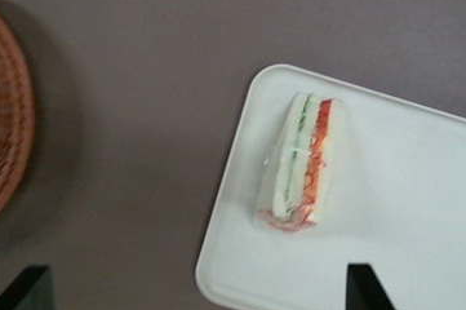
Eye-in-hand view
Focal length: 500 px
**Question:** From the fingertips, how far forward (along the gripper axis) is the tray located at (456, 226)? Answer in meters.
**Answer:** That'd be 0.348 m.

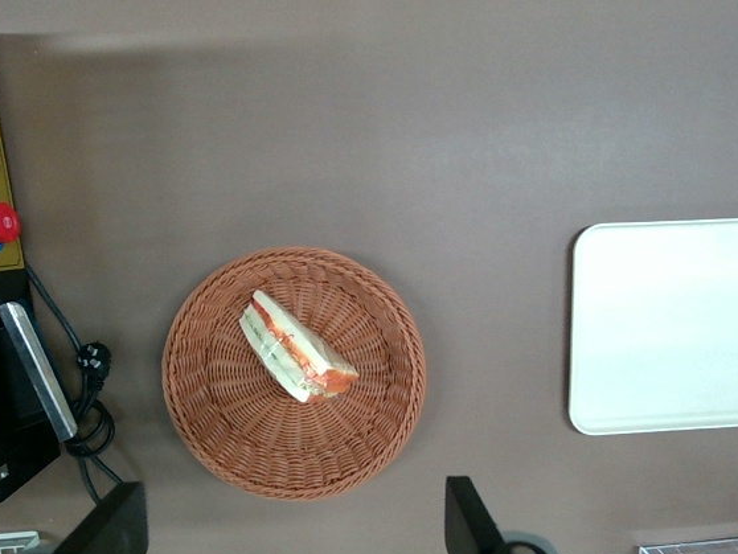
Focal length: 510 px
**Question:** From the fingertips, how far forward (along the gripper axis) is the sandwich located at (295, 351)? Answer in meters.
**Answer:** That'd be 0.350 m.

